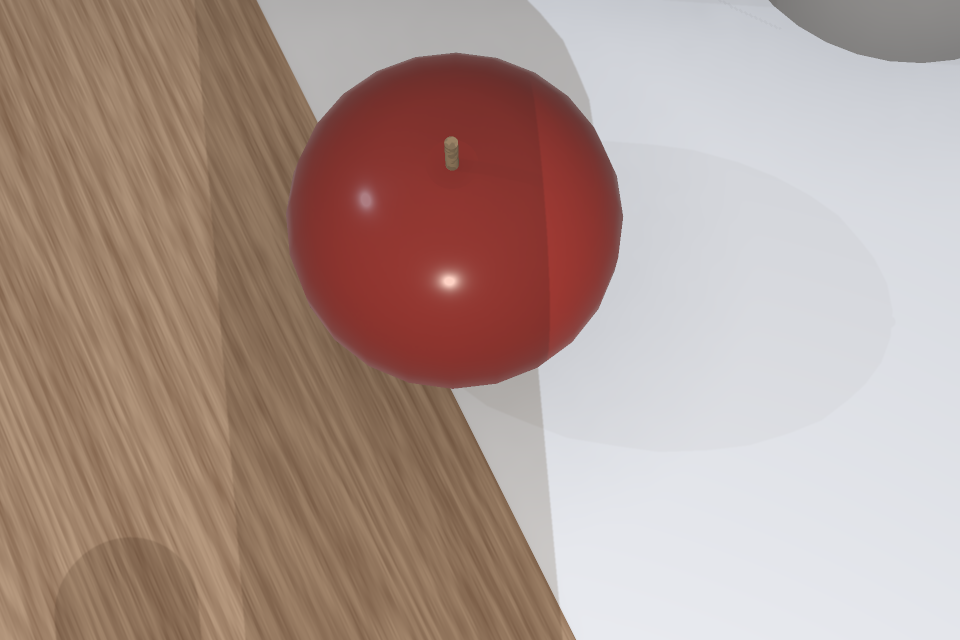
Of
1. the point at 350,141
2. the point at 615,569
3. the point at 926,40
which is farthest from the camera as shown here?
the point at 926,40

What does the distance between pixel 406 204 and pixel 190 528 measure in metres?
0.09

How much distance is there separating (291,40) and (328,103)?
0.061ft

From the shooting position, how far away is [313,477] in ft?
1.08

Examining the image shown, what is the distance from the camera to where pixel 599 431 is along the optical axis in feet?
1.09

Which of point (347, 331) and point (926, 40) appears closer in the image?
point (347, 331)

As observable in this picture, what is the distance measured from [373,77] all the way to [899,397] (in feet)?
0.44

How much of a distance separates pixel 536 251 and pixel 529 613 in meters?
0.08

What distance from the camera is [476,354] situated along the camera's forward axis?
0.953 feet

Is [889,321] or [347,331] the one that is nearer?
[347,331]

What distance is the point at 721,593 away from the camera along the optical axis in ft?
1.06

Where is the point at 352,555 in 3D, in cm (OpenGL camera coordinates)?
(-2.7, -5.0, -32.4)

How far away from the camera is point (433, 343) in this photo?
0.29m

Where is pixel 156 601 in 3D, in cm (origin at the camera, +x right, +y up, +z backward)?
(-6.8, -5.9, -32.1)

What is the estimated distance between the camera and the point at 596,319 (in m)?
0.34

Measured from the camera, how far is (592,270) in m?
0.29

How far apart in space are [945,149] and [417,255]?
140 millimetres

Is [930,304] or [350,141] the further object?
[930,304]

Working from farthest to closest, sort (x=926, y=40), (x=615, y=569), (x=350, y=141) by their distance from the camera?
1. (x=926, y=40)
2. (x=615, y=569)
3. (x=350, y=141)

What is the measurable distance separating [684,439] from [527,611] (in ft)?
0.17

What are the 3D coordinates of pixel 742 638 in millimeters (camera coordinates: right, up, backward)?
(55, -67, -319)

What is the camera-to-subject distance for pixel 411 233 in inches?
11.00

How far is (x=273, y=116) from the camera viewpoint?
0.35 meters
